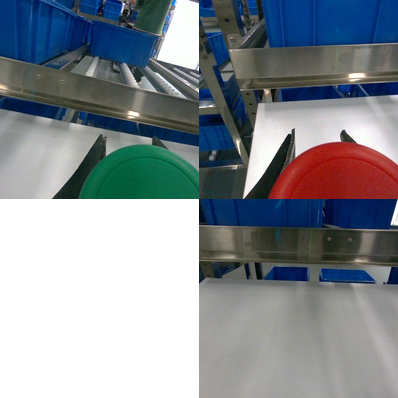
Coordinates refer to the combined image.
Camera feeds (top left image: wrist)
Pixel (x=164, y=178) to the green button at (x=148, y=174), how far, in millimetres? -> 7 millimetres
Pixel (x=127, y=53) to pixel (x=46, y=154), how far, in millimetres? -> 667 millimetres
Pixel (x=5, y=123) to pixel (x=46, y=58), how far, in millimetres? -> 221 millimetres
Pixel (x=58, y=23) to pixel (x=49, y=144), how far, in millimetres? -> 383 millimetres
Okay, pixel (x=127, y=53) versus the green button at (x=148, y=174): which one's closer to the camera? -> the green button at (x=148, y=174)
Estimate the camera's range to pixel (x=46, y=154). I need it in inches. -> 16.2 inches
